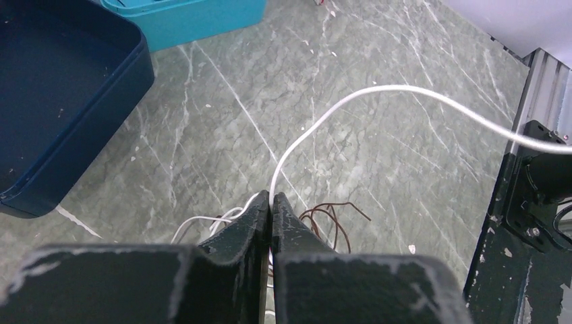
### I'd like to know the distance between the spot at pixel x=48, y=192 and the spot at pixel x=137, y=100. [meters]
That's roughly 0.115 m.

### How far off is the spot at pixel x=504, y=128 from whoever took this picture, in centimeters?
It's roughly 43.0 cm from the lens.

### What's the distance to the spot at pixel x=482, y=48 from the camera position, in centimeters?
48.8 cm or so.

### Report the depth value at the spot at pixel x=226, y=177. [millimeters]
Around 293 mm.

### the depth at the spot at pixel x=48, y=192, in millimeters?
It's about 226 mm away.

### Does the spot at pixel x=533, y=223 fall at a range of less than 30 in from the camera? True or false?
True.

